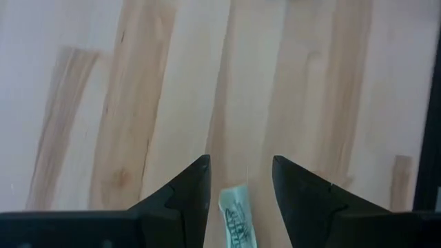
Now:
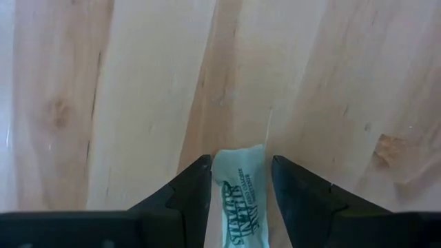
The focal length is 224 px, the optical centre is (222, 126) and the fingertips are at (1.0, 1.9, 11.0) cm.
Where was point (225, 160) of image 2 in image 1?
[225, 195]
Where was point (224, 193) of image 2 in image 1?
[226, 216]
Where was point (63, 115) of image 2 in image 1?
[124, 178]
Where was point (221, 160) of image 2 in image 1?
[223, 196]
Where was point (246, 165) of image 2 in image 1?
[238, 197]
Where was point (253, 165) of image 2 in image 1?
[242, 197]
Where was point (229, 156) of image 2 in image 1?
[227, 192]
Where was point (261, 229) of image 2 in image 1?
[251, 237]
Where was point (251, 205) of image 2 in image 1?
[243, 221]
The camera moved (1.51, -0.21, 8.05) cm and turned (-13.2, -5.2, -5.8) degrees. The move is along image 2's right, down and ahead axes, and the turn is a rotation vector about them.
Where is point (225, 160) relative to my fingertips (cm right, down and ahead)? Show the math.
Match in image 1: (225, 195)
Lens distortion: small
Corrected for the turn = (225, 195) rotated by (13.2, 5.2, 5.8) degrees = (241, 143)
Disparity in y = 143 − 160 = -17 px
Pixels from centre = 143 − 126 = 17 px
Depth = (focal length × move down − pixels from centre × move ahead) / disparity = (224 × (-0.21) − 17 × 8.05) / (-17) = (-47.04 − 136.85) / (-17) = -183.89 / (-17) = 10.8 cm
Right of the camera = (x − centre x) × depth / focal length = (225 − 222) × 10.8 / 224 = 0.1 cm
Down from the camera = (y − centre y) × depth / focal length = (160 − 126) × 10.8 / 224 = 1.6 cm
Offset = (right, down, depth) − fingertips = (0.1, 1.6, 10.8) − (1.0, 1.9, 11.0) = (-0.9, -0.3, -0.2) cm
If I closed now, would that point be between the fingertips? yes
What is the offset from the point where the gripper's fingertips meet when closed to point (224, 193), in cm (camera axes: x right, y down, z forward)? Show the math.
Match in image 1: (226, 216)
Lens distortion: small
Corrected for the turn = (226, 216) rotated by (13.2, 5.2, 5.8) degrees = (240, 161)
Disparity in y = 161 − 193 = -32 px
Pixels from centre = 161 − 126 = 35 px
Depth = (focal length × move down − pixels from centre × move ahead) / disparity = (224 × (-0.21) − 35 × 8.05) / (-32) = (-47.04 − 281.75) / (-32) = -328.79 / (-32) = 10.3 cm
Right of the camera = (x − centre x) × depth / focal length = (224 − 222) × 10.3 / 224 = 0.1 cm
Down from the camera = (y − centre y) × depth / focal length = (193 − 126) × 10.3 / 224 = 3.1 cm
Offset = (right, down, depth) − fingertips = (0.1, 3.1, 10.3) − (1.0, 1.9, 11.0) = (-0.9, 1.2, -0.7) cm
If I closed now, would that point be between the fingertips? yes
